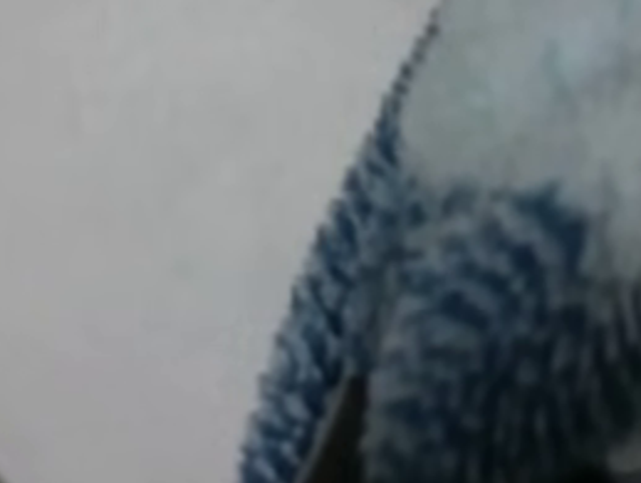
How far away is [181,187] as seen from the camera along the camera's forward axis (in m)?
0.29

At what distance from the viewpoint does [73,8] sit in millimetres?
284

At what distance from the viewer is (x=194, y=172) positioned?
284 mm

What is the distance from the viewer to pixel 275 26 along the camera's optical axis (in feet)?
0.88

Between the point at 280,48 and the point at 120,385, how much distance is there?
7.8 cm

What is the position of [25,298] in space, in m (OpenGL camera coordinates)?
(-0.059, -0.011, -0.305)

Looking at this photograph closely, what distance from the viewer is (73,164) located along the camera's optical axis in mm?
293

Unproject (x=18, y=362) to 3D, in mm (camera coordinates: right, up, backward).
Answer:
(-61, -24, -310)

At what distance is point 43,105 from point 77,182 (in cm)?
1.6

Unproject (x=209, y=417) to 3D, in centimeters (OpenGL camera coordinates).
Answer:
(-2.2, -3.4, -29.8)

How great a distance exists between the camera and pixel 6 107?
0.967ft

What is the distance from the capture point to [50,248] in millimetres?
300

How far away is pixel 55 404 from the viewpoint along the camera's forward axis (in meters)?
0.31

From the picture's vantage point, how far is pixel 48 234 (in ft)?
0.98
